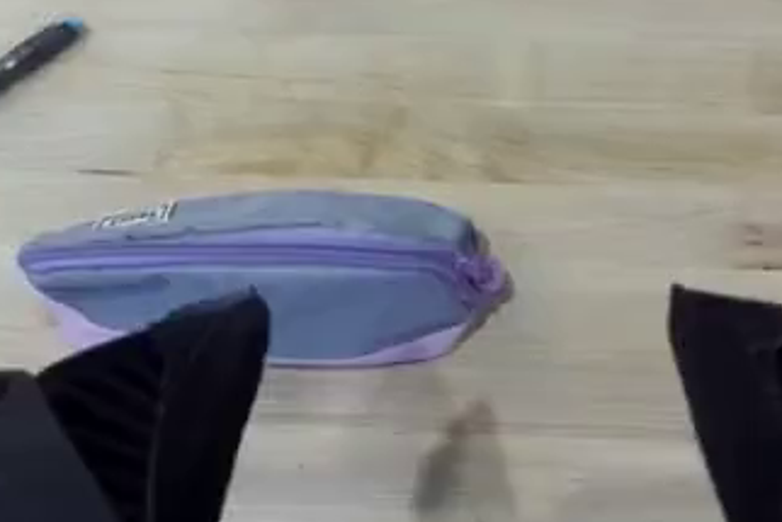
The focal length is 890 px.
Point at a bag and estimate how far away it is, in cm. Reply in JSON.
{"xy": [263, 275], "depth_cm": 38.4}
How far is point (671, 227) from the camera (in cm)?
48.1
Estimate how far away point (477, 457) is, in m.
0.447
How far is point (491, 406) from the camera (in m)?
0.455
